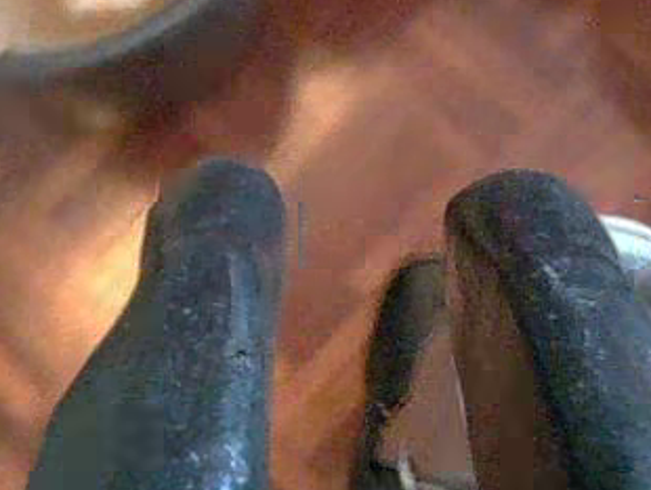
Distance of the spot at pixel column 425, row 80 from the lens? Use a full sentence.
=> The spot at pixel column 425, row 80 sits 666 mm from the camera.
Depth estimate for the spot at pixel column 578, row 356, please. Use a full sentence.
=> Looking through the camera, the spot at pixel column 578, row 356 is about 67 mm away.
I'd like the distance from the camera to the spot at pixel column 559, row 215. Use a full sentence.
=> The spot at pixel column 559, row 215 is at a depth of 88 mm.
